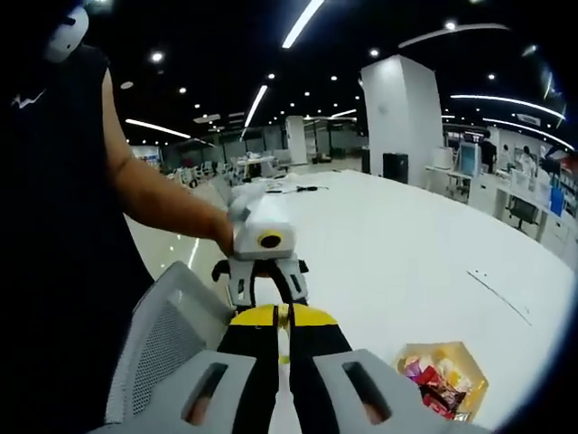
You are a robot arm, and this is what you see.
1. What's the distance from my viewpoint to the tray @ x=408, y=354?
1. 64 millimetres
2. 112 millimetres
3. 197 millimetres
3. 197 millimetres
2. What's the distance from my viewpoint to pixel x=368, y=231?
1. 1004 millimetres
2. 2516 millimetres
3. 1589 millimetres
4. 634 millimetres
4. 634 millimetres
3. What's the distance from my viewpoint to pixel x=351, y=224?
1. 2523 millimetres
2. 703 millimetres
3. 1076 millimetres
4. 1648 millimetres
2. 703 millimetres
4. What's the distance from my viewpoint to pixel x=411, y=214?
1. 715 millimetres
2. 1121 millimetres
1. 715 millimetres
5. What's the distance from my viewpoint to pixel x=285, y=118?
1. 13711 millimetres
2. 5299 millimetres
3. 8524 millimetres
2. 5299 millimetres
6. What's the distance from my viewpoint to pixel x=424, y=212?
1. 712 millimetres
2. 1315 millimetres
1. 712 millimetres
